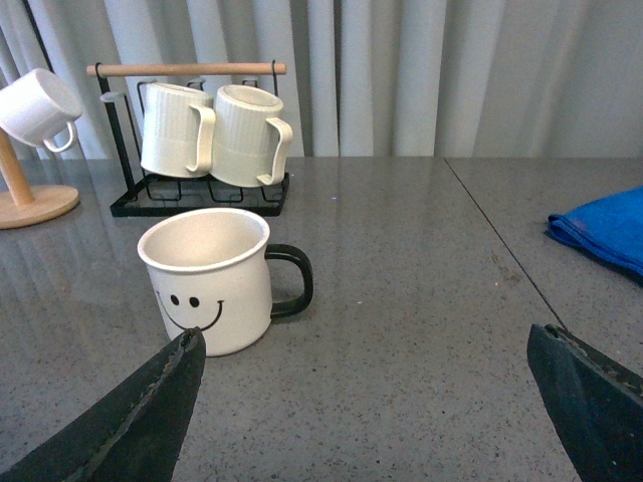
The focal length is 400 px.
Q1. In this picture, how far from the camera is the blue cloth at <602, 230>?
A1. 43.7cm from the camera.

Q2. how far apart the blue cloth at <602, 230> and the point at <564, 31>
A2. About 41.0cm.

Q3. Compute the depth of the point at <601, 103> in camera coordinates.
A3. 70.8cm or so.

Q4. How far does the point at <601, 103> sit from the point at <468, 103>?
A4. Looks like 23.9cm.

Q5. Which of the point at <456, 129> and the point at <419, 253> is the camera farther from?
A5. The point at <456, 129> is further.

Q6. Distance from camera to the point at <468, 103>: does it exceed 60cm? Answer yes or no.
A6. Yes

